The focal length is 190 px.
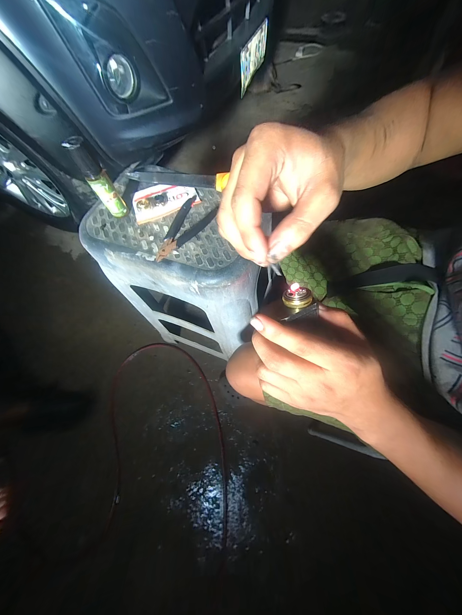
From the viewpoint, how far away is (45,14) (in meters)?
0.425

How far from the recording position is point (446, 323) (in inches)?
10.00

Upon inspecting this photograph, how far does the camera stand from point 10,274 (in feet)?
3.090

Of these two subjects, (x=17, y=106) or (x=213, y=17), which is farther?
(x=213, y=17)

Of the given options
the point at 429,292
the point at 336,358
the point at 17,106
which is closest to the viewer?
the point at 336,358

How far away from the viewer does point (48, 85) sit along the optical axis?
51.7 centimetres

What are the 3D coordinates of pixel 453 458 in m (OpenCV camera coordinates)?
(0.206, 0.140, 0.179)

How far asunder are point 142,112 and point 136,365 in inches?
36.13

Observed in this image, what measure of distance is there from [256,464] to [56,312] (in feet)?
3.604

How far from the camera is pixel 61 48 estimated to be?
0.471 metres

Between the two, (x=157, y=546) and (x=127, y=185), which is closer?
(x=127, y=185)

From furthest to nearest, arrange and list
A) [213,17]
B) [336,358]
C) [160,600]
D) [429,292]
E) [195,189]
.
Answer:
1. [213,17]
2. [160,600]
3. [195,189]
4. [429,292]
5. [336,358]

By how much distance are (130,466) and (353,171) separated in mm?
994

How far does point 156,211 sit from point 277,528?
948 millimetres

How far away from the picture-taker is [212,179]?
367mm

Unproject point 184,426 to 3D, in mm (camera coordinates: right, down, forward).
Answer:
(-176, 449, 732)

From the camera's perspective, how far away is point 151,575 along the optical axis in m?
0.649

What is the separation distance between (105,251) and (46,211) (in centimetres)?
110.5

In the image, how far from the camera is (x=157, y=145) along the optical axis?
73.9 cm

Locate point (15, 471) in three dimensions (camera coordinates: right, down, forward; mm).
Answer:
(-725, 551, 651)

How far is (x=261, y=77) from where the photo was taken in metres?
1.477

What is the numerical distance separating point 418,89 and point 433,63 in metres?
1.091
